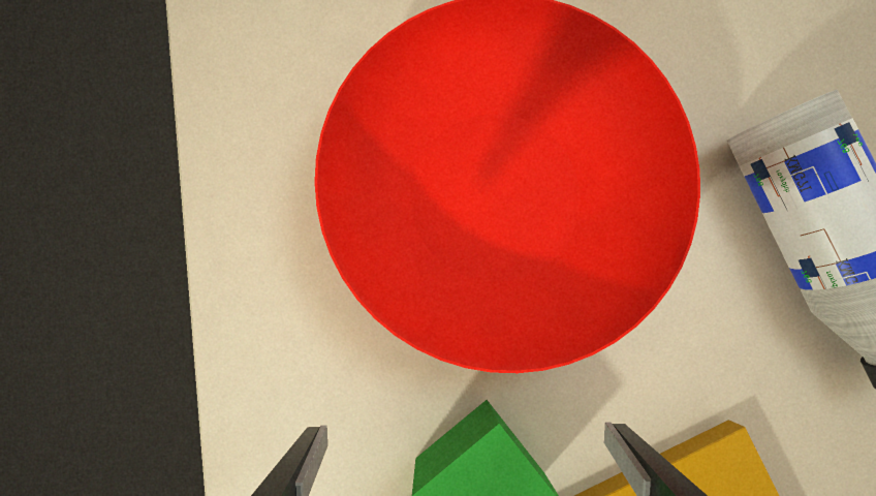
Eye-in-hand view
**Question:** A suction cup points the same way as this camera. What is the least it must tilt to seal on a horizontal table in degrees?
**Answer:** 5

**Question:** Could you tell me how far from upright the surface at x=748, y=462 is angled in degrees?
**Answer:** 90

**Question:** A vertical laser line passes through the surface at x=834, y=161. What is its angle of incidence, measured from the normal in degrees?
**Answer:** 15

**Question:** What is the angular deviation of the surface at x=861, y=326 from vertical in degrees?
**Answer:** 27

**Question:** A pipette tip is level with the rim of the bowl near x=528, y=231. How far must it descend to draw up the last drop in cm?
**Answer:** 4.5

